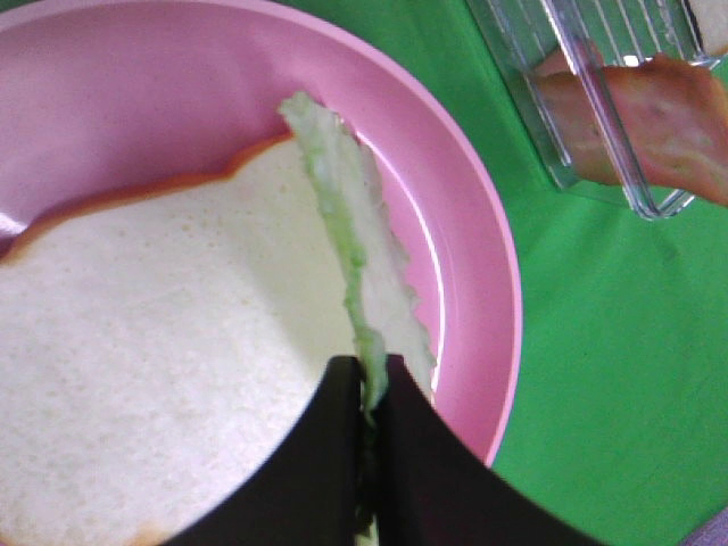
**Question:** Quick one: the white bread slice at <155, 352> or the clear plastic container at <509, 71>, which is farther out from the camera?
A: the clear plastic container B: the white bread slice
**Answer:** A

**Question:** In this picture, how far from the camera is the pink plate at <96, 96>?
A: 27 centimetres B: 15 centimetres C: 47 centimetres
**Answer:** B

